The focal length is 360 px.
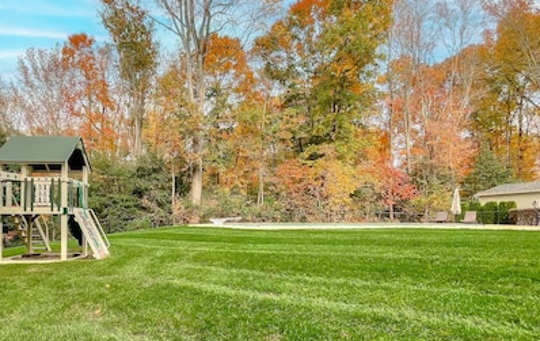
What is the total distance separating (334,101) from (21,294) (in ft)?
55.5

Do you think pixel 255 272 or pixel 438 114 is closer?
pixel 255 272

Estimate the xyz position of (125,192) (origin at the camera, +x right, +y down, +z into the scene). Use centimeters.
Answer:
(-664, 99, 1574)

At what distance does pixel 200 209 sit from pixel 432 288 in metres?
12.5

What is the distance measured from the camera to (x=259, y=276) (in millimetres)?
4860

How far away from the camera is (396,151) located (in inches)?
943

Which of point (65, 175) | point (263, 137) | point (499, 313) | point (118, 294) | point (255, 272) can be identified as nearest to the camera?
point (499, 313)

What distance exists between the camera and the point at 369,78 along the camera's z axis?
756 inches

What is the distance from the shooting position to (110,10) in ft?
61.0

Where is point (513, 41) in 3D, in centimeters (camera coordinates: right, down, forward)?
(1421, -759, 2569)

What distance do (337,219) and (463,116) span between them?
43.5ft

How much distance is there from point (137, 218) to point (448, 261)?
13.2 meters

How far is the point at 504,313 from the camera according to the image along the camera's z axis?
3337mm

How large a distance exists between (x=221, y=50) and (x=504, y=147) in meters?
21.9

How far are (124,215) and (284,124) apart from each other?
8.83m

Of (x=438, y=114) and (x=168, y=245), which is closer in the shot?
(x=168, y=245)

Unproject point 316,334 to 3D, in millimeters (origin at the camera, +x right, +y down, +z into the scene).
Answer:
(350, 1309, 2916)

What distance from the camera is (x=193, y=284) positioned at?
453 cm

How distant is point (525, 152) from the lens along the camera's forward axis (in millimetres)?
28410

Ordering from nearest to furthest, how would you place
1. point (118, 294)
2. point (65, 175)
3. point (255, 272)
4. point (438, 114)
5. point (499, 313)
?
point (499, 313)
point (118, 294)
point (255, 272)
point (65, 175)
point (438, 114)

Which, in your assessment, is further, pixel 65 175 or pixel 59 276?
pixel 65 175

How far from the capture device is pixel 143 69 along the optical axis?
818 inches

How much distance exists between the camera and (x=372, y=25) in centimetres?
1855
